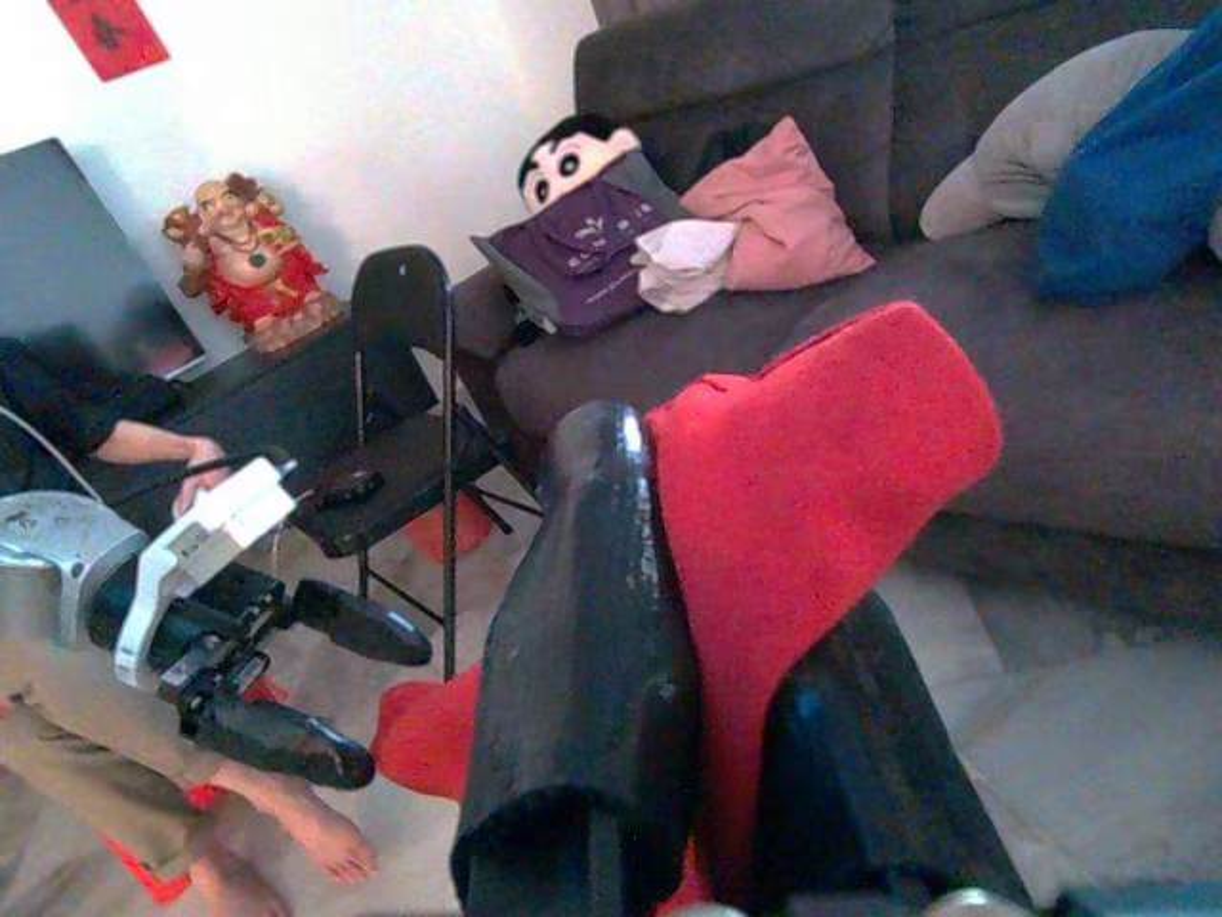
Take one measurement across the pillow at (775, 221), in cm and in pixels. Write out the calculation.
True size ≈ 15.1 cm
Edges: (733, 246), (833, 189)
Size in pixels = √((833 - 733)² + (246 - 189)²) = 115 px
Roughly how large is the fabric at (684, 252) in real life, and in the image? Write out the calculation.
True size ≈ 12.5 cm
Edges: (684, 220), (684, 312)
Size in pixels = 312 - 220 = 92 px
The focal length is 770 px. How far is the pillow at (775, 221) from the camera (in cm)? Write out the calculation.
Distance = focal length × true size / size in pixels = 770 × 15.1 / 115 = 101.1 cm
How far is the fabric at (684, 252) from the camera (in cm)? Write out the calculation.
Distance = focal length × true size / size in pixels = 770 × 12.5 / 92 = 104.6 cm
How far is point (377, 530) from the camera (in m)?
1.00
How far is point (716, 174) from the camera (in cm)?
106.2
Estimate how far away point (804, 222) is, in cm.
97.2
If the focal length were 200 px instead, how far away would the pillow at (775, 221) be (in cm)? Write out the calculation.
Distance = focal length × true size / size in pixels = 200 × 15.1 / 115 = 26.3 cm
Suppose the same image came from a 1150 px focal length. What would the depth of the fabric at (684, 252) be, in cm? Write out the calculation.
Distance = focal length × true size / size in pixels = 1150 × 12.5 / 92 = 156.2 cm
